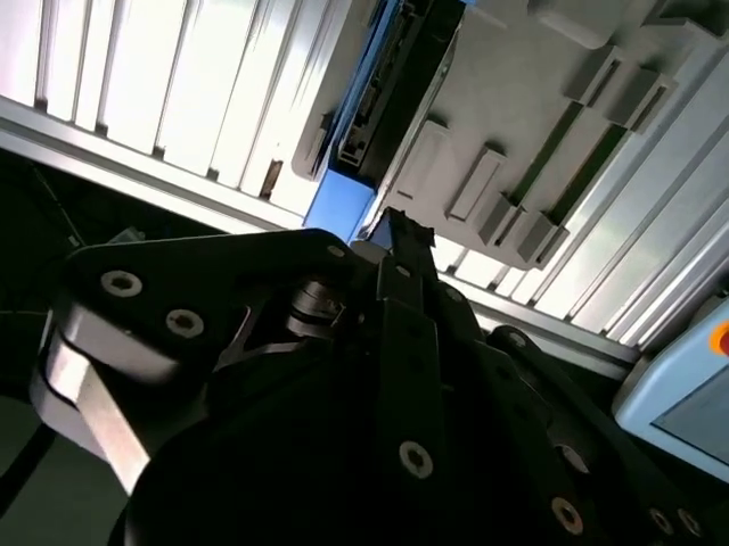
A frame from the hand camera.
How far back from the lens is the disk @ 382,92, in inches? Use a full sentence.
The depth of the disk @ 382,92 is 6.1 inches.
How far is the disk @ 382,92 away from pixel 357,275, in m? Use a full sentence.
The direct distance between the disk @ 382,92 and pixel 357,275 works out to 0.075 meters.
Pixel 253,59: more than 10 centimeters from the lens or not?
yes
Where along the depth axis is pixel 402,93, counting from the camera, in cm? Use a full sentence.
The distance between the lens and pixel 402,93 is 15.6 centimeters.
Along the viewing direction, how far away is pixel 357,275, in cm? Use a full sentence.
Relative to the camera, pixel 357,275 sits at a depth of 11.6 centimeters.
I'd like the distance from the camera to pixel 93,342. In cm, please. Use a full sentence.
Pixel 93,342 is at a depth of 6.9 centimeters.
